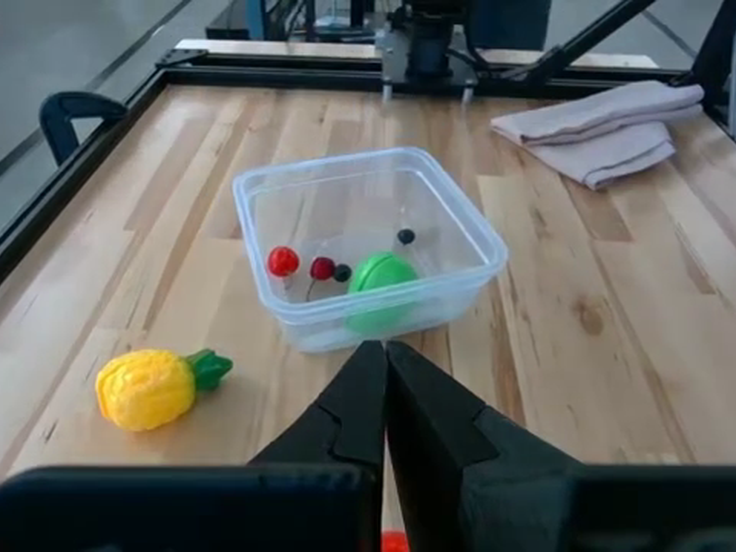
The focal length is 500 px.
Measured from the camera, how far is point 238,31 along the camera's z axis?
207.5 cm

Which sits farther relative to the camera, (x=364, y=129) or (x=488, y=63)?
(x=488, y=63)

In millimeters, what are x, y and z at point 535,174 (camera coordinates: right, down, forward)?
(179, -109, 540)

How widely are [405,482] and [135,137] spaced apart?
0.604 metres

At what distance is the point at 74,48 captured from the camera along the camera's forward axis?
11.277 ft

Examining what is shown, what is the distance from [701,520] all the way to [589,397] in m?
0.327

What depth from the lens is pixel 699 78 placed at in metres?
0.660

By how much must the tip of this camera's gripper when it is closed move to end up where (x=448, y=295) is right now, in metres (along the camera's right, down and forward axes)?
(0.045, -0.008, 0.209)

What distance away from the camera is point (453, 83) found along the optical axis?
0.662 m

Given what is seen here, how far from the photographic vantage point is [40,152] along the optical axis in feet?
7.811

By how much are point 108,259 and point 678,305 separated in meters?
0.469

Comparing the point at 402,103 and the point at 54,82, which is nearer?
the point at 402,103

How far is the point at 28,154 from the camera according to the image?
2367mm

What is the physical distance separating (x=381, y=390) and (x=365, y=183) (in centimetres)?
36.8

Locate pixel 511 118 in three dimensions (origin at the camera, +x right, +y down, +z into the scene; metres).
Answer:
(0.171, -0.188, 0.603)

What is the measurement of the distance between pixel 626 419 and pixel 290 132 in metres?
0.460

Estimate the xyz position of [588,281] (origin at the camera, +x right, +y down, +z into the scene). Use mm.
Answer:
(181, 5, 416)

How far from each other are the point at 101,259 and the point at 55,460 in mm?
185

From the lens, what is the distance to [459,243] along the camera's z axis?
0.369m

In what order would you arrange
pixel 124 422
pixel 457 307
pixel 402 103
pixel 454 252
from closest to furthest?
pixel 124 422 → pixel 457 307 → pixel 454 252 → pixel 402 103

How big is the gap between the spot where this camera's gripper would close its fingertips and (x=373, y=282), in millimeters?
232

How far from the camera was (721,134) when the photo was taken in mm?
620

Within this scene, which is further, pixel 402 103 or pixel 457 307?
pixel 402 103

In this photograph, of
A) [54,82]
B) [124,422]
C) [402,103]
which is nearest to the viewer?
[124,422]

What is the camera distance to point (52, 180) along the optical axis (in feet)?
1.572

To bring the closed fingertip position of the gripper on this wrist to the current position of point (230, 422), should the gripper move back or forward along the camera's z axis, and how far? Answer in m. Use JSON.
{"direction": "forward", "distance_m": 0.199}

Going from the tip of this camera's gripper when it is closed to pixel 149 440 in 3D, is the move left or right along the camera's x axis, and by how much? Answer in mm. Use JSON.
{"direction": "left", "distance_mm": 140}
